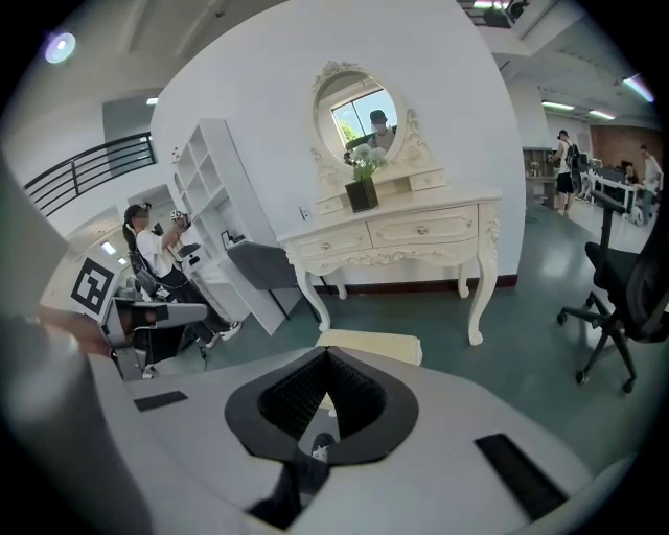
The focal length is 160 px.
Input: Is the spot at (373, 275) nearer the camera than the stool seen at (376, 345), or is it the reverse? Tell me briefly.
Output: The stool seen at (376, 345) is in front.
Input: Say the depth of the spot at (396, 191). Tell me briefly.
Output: Approximately 77.6 cm.
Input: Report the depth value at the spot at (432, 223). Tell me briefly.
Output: Maybe 47.8 cm.
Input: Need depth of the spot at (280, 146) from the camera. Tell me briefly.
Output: 92.0 cm or so.
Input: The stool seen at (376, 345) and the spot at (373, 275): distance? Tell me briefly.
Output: ~80.1 cm
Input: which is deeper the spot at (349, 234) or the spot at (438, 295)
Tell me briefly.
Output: The spot at (438, 295) is more distant.
